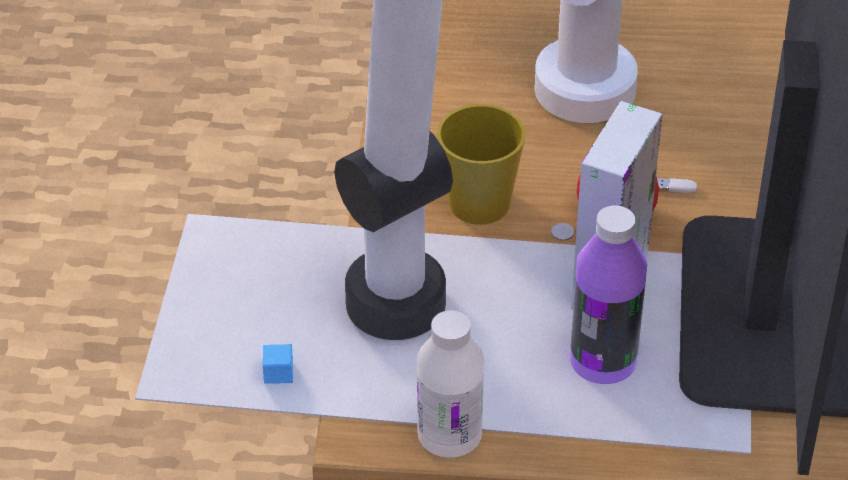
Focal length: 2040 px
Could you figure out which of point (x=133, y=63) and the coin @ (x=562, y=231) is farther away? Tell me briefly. Looks like point (x=133, y=63).
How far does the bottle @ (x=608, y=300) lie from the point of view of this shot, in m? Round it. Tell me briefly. Roughly 1.6 m.
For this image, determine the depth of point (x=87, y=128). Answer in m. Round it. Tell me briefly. Around 2.9 m.
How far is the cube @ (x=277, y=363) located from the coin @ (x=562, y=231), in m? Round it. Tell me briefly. 0.3 m
